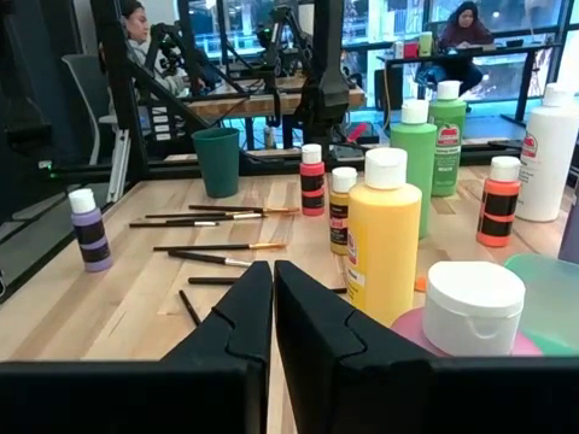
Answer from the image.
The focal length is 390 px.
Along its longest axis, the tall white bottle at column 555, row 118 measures 16.0 centimetres.
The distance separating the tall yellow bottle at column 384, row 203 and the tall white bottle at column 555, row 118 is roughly 33.4 centimetres.
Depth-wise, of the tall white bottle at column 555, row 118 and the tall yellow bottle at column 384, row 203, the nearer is the tall yellow bottle.
